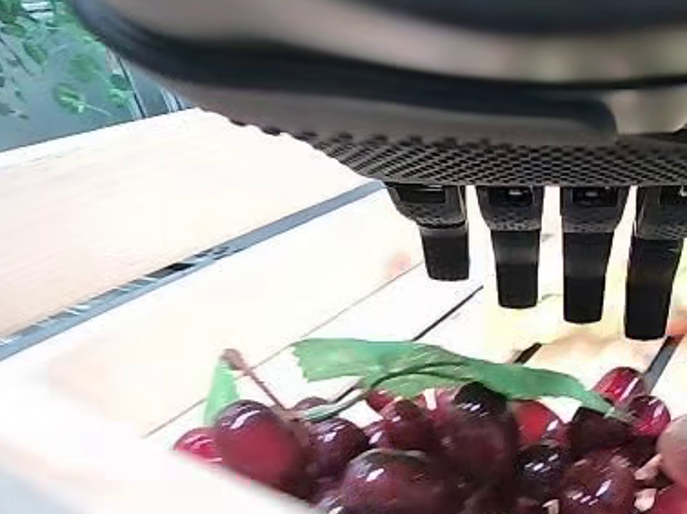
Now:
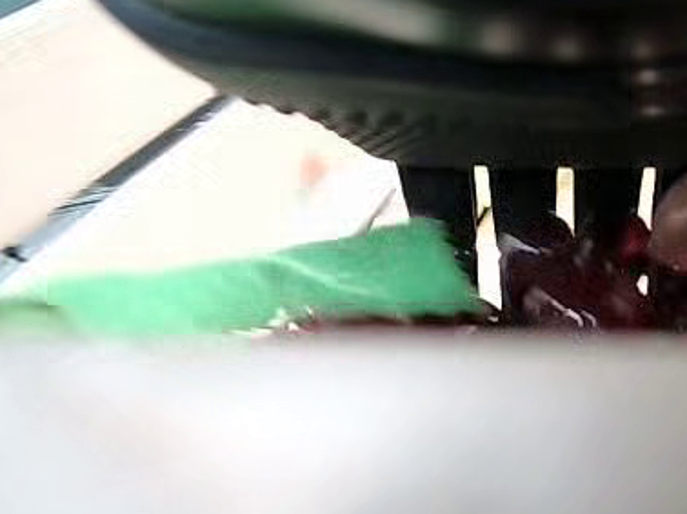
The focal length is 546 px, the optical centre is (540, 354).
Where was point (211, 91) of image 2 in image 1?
[353, 186]
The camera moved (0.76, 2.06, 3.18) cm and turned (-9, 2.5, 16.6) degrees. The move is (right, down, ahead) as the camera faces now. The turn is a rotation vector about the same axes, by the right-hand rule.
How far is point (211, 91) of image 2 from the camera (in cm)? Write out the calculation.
In image 1: (353, 186)
Lens distortion: small
With the camera's turn undone = (353, 186) rotated by (9, -2.5, -16.6) degrees = (258, 154)
Parallax in y = 154 - 91 = 63 px
Pixels from centre = 154 - 354 = -200 px
Depth = (focal length · move down - pixels from centre · move ahead) / parallax = (546 · 2.06 - (-200) · 3.18) / 63 = (1124.76 - (-636)) / 63 = 1760.76 / 63 = 27.9 cm
